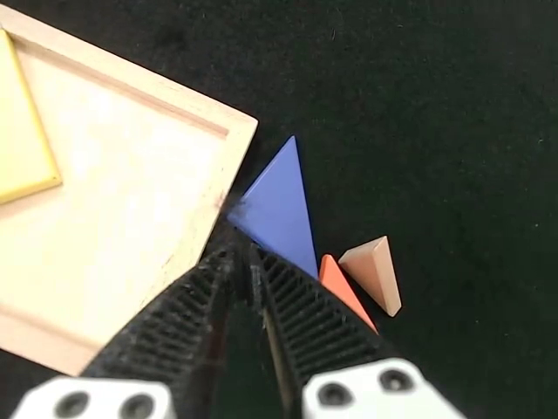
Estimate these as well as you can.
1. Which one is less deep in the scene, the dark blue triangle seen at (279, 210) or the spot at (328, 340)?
spot at (328, 340)
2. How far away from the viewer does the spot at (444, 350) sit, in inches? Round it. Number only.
7
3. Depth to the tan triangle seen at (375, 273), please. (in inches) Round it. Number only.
6
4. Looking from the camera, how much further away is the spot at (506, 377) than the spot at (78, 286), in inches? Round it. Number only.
1
